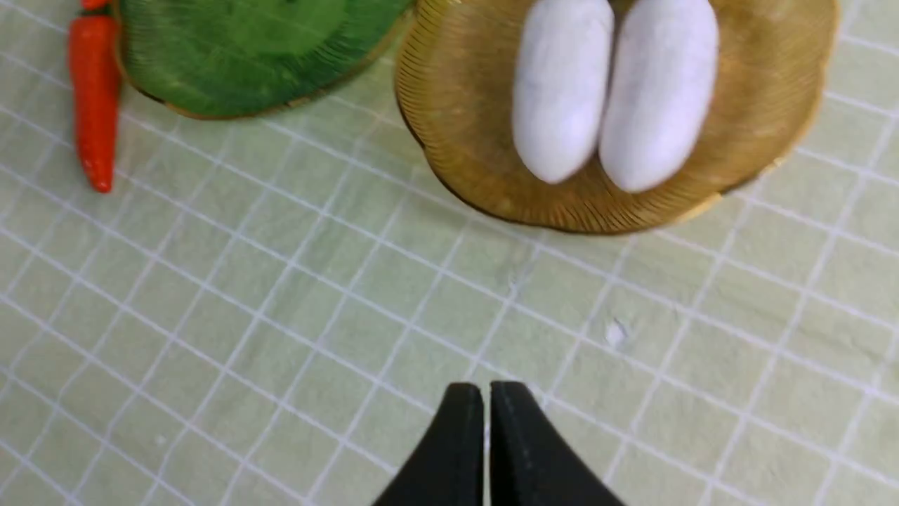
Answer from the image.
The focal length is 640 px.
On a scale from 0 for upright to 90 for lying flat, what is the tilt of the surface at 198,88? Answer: Around 60 deg.
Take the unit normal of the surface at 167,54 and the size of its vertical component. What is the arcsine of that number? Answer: Around 50 deg.
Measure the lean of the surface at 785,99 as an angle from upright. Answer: Around 46 deg.
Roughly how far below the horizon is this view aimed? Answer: Around 67 deg.
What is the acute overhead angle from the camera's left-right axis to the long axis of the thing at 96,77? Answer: Around 87 deg.
